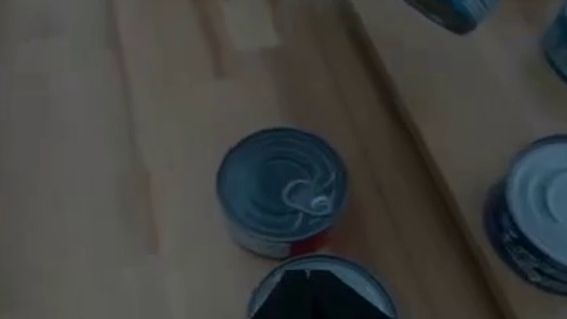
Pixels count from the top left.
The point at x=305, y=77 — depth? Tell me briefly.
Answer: Roughly 41.8 cm from the viewpoint.
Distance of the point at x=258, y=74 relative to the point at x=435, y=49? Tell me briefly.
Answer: Somewhere around 13.9 cm.
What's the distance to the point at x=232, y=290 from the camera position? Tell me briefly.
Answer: Close to 31.3 cm.
